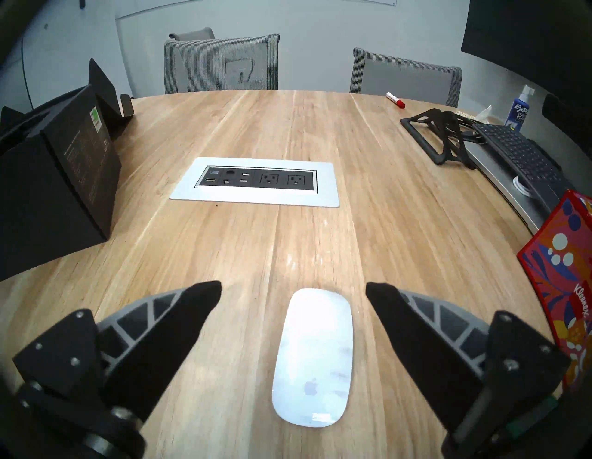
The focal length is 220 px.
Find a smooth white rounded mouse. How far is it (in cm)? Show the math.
Position in the image: (314, 358)
Endpoints: (304, 426), (327, 290)
Size in the image = sqrt((327 - 304)^2 + (426 - 290)^2) = 138 px
Real size: about 11.1 cm
Depth = focal length * real size / size in the image = 220 * 11.1 / 138 = 17.7 cm
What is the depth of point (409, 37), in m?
1.78
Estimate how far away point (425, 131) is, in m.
0.53
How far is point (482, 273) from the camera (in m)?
0.24
